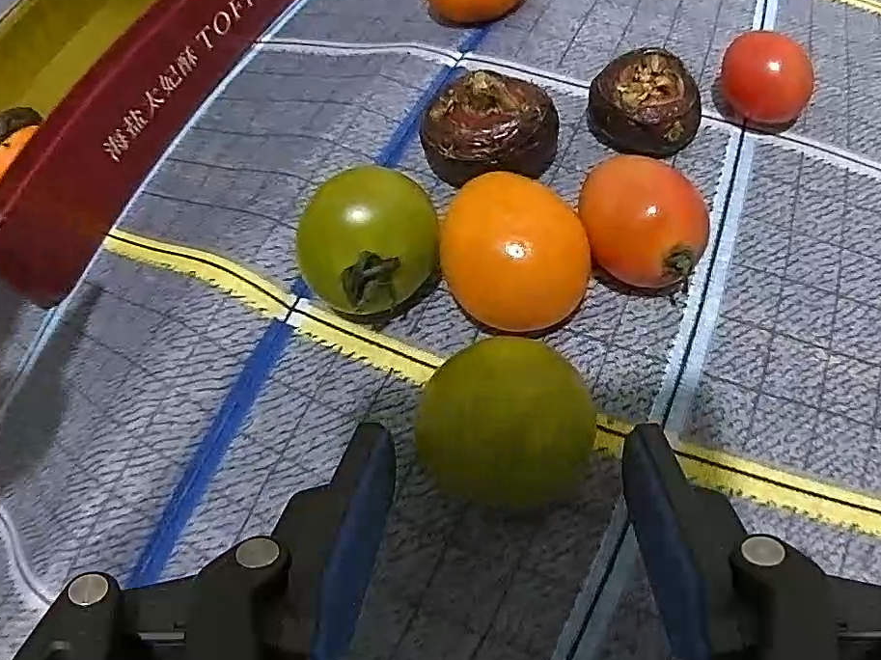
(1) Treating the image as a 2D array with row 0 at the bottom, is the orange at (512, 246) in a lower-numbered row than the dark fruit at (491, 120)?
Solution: yes
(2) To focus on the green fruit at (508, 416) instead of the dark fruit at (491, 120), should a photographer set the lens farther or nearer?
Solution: nearer
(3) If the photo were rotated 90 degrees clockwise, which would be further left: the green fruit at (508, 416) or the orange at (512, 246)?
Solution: the green fruit
